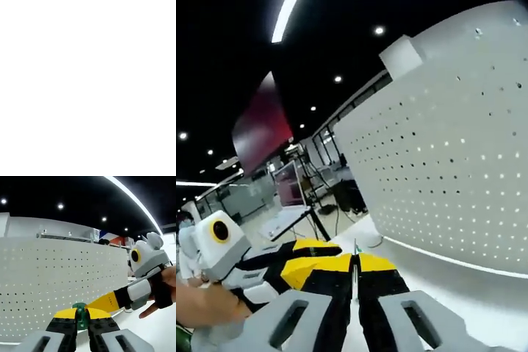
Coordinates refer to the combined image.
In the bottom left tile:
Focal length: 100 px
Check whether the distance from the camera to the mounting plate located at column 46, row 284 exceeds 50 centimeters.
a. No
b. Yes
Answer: a.
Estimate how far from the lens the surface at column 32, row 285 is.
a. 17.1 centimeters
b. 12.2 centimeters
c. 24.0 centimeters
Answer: c.
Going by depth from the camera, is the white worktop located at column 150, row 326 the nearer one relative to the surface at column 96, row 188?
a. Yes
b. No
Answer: a.
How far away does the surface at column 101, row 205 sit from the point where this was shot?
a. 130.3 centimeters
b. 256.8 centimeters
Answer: b.
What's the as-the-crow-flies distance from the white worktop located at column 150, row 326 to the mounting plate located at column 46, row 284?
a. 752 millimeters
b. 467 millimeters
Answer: b.
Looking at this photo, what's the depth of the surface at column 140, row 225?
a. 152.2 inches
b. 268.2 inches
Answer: a.
